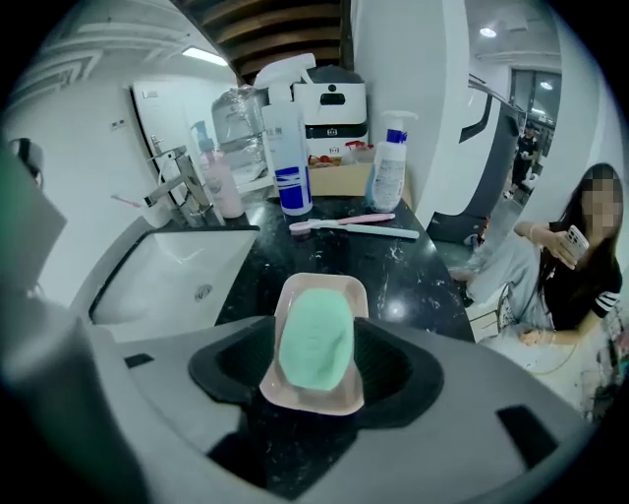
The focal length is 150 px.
- depth at the black countertop located at column 413, row 276: 16.9 centimetres
- farthest of the white sink located at column 178, row 272 and point column 384, row 181: The white sink located at column 178, row 272
- sensor-to-pink pump bottle located at column 223, row 187 distance: 23.9 centimetres
- nearer item, the faucet located at column 182, row 177 vs point column 408, row 167: The faucet located at column 182, row 177
- distance camera to point column 435, row 156: 38.1 centimetres
- point column 219, row 185 depth (from camera): 23.4 centimetres
- nearest to cam (point column 257, row 255|point column 312, row 210): Point column 257, row 255
